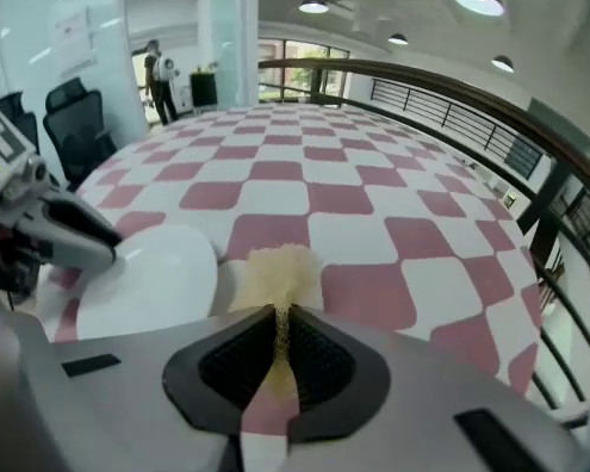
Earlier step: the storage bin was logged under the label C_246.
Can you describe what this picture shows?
A gripper holds a pale yellowish item over a red and white checkered surface beside a white plate, with another robotic gripper at the left and a person standing in the background of an indoor space.
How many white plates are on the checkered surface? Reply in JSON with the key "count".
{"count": 1}
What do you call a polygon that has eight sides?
A polygon with eight sides is called an octagon.
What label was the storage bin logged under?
The storage bin was logged under the label C_246.
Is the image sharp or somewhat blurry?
Somewhat blurry
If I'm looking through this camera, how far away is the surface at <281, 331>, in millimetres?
Somewhere near 111 millimeters.
